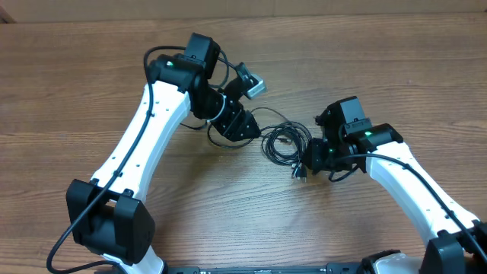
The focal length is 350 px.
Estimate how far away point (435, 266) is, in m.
0.424
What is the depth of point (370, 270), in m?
0.695
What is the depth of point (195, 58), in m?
0.595
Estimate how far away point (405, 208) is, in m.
0.506
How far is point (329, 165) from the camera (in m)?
0.741
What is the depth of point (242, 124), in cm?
66.0
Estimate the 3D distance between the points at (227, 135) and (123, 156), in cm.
24.0
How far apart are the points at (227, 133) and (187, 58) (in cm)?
15.4
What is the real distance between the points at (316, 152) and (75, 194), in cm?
48.5
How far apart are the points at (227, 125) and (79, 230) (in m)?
0.305
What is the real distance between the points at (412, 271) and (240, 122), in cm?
37.7
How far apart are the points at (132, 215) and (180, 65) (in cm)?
23.9
